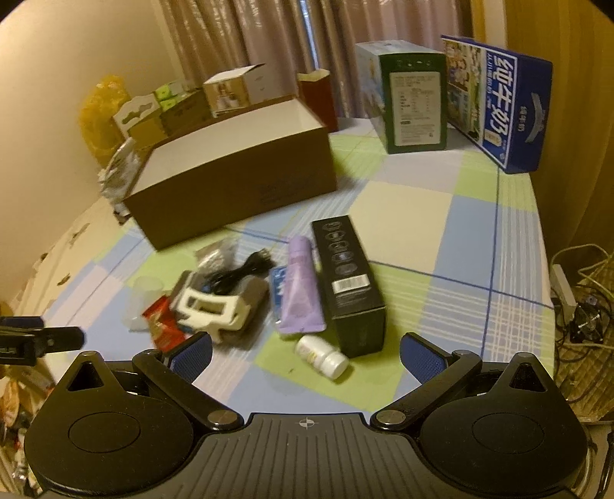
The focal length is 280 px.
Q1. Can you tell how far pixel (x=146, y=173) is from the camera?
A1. About 18.8 inches.

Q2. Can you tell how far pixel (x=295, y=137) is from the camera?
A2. About 14.9 inches.

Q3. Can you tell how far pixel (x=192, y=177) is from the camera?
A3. About 15.1 inches.

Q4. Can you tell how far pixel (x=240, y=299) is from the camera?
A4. About 11.3 inches.

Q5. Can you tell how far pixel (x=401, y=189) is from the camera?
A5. About 17.0 inches.

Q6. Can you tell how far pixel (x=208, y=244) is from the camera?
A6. About 17.3 inches.

